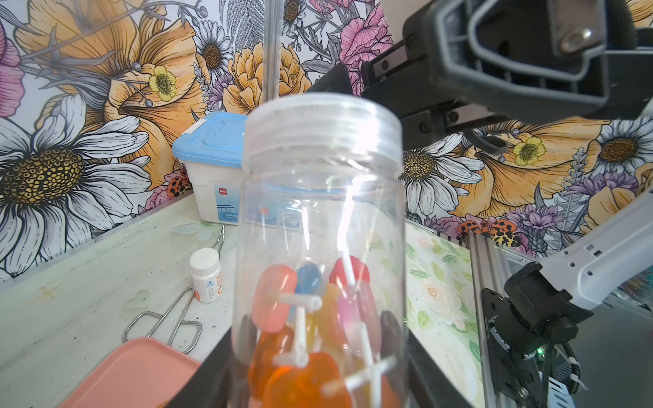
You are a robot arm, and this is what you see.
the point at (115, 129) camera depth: 45 cm
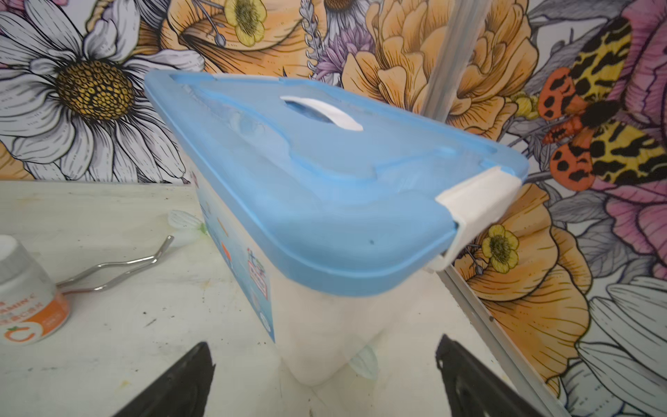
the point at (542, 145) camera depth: 29 cm
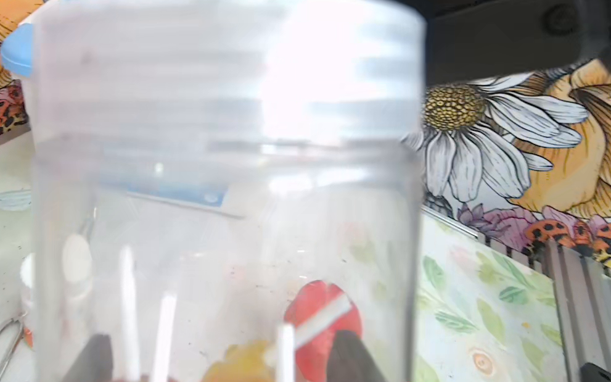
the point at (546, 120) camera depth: 66 cm
